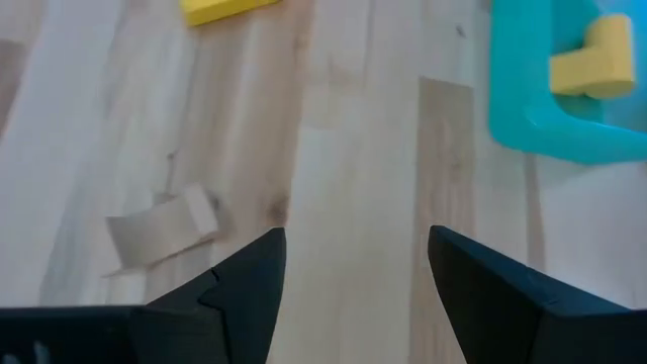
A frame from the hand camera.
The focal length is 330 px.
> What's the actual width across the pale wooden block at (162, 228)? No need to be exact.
0.03 meters
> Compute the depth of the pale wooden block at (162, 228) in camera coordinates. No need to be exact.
0.20 meters
